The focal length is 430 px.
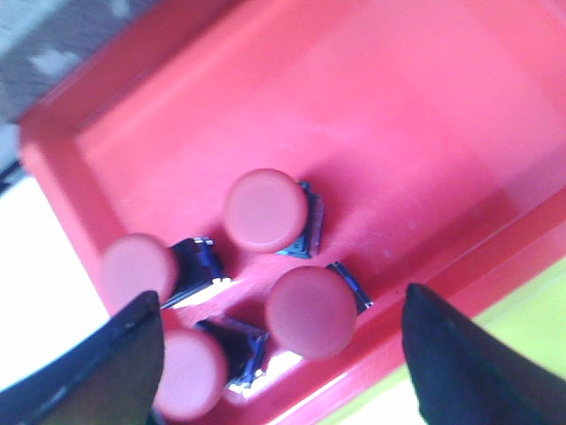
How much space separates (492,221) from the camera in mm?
239

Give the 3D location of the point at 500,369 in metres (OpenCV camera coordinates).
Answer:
(0.038, 0.029, 0.075)

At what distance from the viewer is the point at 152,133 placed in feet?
0.974

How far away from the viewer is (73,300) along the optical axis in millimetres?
296

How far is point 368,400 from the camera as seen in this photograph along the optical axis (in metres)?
0.241

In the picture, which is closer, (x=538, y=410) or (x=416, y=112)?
(x=538, y=410)

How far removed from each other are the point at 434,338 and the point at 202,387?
12.4 cm

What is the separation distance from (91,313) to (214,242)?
98mm

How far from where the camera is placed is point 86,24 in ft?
0.756

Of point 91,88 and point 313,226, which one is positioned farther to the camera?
point 91,88

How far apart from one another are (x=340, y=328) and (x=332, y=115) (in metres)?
0.140

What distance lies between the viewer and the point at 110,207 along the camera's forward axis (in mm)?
292

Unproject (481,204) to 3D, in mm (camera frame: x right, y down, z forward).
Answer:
(111, 1, 242)

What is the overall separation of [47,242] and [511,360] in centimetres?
30.6

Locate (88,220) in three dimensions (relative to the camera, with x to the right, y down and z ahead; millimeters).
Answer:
(-119, 11, 273)

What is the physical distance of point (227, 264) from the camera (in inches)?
10.67

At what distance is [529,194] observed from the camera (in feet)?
0.776

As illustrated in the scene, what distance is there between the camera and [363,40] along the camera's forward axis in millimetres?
271

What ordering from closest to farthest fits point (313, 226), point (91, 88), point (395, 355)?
point (395, 355) → point (313, 226) → point (91, 88)

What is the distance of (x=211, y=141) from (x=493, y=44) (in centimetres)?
17.8

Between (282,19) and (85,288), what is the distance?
0.222m

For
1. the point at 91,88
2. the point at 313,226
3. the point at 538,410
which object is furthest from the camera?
the point at 91,88
